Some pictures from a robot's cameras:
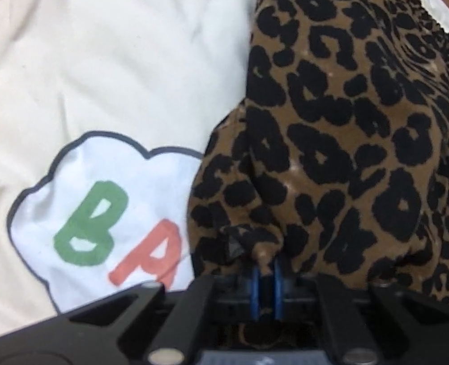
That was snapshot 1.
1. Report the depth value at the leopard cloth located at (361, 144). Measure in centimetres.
15.4
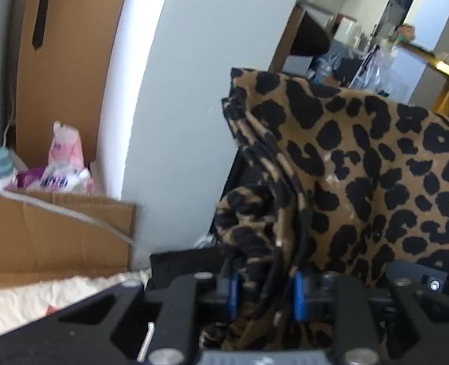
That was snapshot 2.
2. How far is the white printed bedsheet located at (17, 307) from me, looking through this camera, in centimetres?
56.9
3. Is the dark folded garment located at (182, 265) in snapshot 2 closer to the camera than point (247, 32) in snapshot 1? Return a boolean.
False
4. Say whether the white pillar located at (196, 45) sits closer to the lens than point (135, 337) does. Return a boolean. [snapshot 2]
False
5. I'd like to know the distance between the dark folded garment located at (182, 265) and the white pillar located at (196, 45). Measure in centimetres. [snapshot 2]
49.1
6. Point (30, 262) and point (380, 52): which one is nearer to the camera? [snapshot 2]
point (30, 262)
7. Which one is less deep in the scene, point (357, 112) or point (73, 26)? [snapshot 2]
point (357, 112)
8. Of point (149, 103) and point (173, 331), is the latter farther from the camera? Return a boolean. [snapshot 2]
False
